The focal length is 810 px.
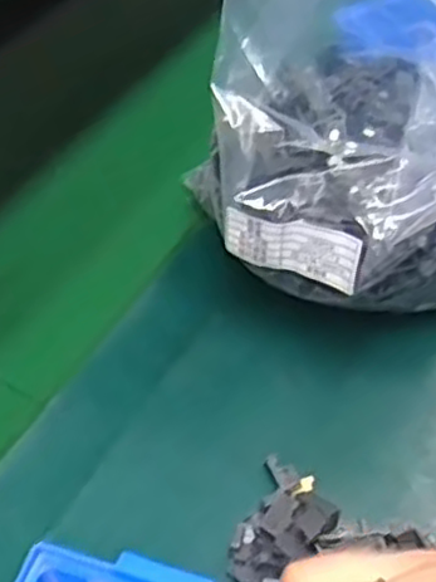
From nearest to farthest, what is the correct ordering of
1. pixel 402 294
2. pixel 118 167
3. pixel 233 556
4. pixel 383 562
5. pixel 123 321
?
pixel 383 562 → pixel 233 556 → pixel 402 294 → pixel 123 321 → pixel 118 167

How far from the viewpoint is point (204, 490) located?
1.354 ft

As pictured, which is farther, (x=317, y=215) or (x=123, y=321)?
(x=123, y=321)

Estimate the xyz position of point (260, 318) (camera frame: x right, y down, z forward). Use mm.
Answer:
(26, 16, 494)

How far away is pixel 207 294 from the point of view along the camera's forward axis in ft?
1.648

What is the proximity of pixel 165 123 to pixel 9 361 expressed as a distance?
21.8 cm

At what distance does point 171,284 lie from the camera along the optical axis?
504 mm

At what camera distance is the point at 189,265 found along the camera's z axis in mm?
513

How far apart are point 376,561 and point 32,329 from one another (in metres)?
0.300

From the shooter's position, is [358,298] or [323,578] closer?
[323,578]

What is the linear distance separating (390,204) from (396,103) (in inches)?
3.33

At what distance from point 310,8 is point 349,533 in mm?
264

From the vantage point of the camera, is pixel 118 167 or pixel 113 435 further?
pixel 118 167

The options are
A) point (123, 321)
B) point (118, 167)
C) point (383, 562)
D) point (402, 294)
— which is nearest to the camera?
point (383, 562)

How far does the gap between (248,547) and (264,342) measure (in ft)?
0.415

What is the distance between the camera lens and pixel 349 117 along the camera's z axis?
451 mm

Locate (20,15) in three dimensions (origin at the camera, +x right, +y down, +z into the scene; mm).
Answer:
(-182, -253, 731)

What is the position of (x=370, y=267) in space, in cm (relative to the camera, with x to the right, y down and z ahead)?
(7.8, -1.2, 41.2)

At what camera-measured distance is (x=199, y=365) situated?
0.467 meters

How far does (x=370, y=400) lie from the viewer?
450 millimetres

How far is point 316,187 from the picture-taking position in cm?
39.9

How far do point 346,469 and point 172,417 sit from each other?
94 mm

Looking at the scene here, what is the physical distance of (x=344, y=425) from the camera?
438 millimetres
